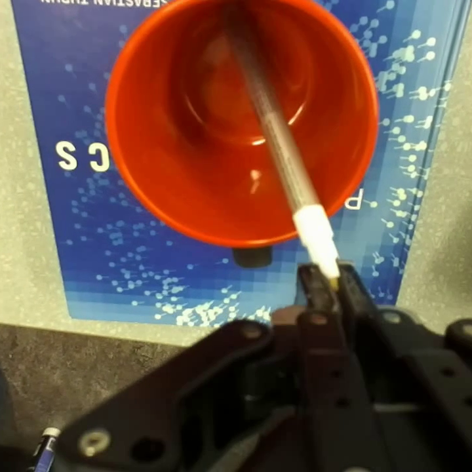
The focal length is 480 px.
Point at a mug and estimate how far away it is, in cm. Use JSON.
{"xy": [208, 189], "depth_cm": 20.9}
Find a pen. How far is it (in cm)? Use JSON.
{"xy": [316, 233], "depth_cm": 16.3}
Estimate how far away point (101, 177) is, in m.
0.264
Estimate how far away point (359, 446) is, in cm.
7.6
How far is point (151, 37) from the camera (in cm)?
14.4
